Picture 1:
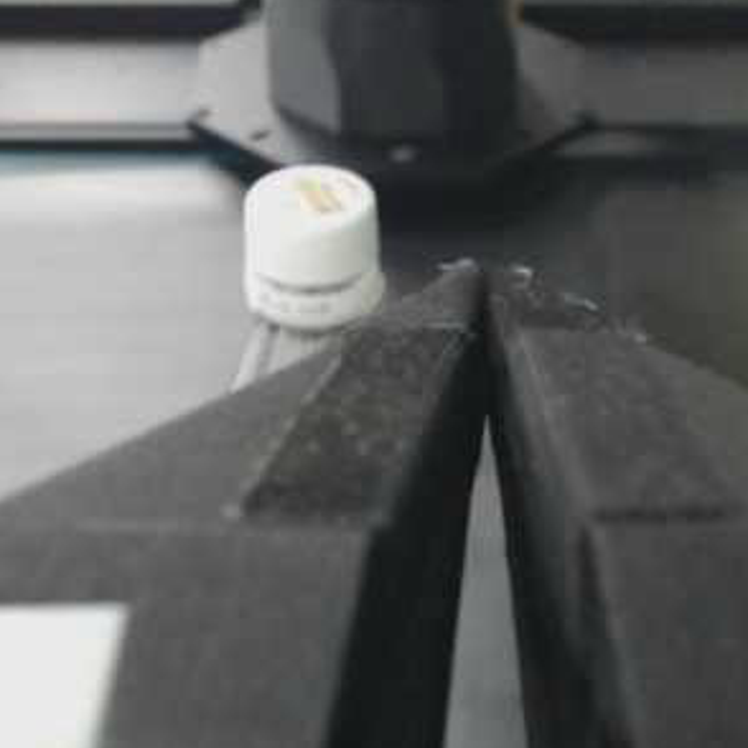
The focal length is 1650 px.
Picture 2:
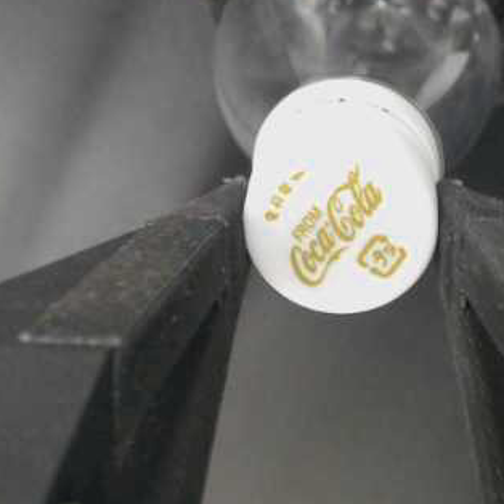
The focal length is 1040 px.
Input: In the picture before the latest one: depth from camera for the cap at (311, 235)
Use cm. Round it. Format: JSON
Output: {"answer_cm": 38}
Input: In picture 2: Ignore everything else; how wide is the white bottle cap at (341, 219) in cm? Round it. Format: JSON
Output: {"answer_cm": 3}
